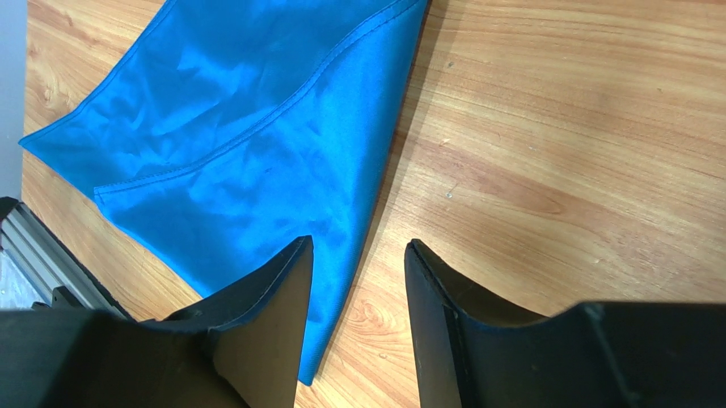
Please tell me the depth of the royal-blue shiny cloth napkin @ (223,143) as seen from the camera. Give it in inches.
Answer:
10.8 inches
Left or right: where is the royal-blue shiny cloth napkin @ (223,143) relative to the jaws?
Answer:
Left
